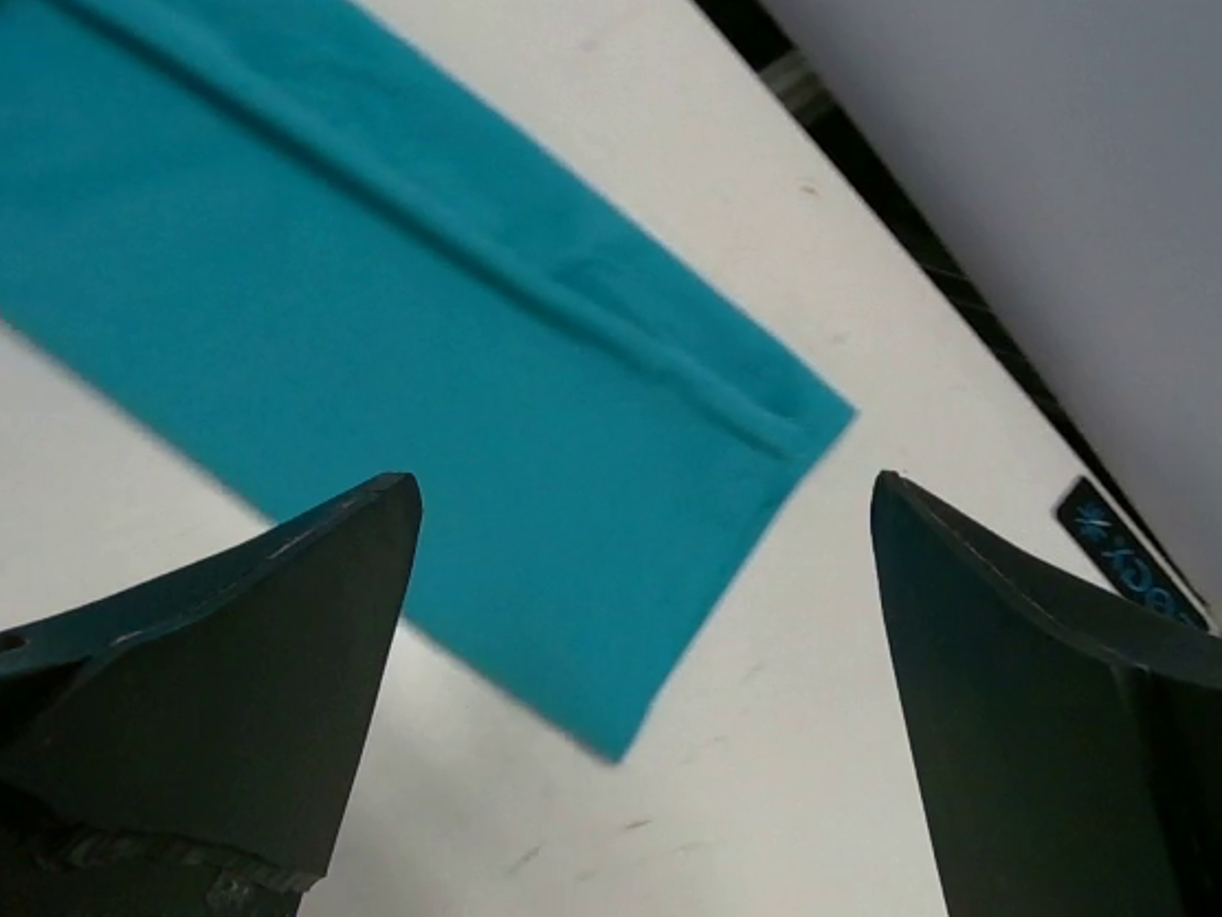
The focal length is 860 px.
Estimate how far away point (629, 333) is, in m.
0.376
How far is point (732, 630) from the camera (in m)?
0.373
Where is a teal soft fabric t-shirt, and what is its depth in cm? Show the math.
Location: (267, 225)
Edges: (190, 457), (462, 89)
Size in the image = √((462 - 190)² + (457 - 89)²) = 458 px
Actual size ≈ 19.6 cm
Depth = focal length × actual size / size in the image = 860 × 19.6 / 458 = 36.8 cm
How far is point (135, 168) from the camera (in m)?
0.343
